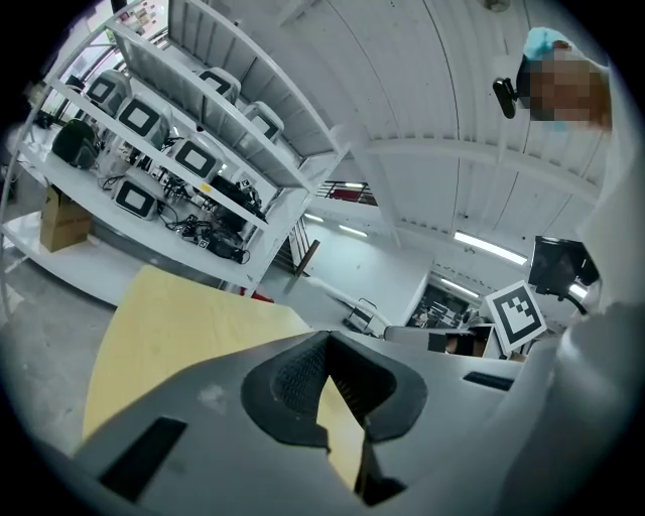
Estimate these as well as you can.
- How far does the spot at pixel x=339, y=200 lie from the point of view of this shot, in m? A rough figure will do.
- 4.77 m
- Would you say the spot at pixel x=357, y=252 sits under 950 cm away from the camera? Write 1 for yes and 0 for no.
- 1
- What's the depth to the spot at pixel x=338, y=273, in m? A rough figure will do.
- 5.00 m
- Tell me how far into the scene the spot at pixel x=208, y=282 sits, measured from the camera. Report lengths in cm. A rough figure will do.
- 134 cm
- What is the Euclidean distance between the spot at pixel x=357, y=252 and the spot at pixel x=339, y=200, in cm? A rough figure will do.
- 181 cm
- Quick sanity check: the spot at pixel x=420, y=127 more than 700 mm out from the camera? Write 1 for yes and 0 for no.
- 1
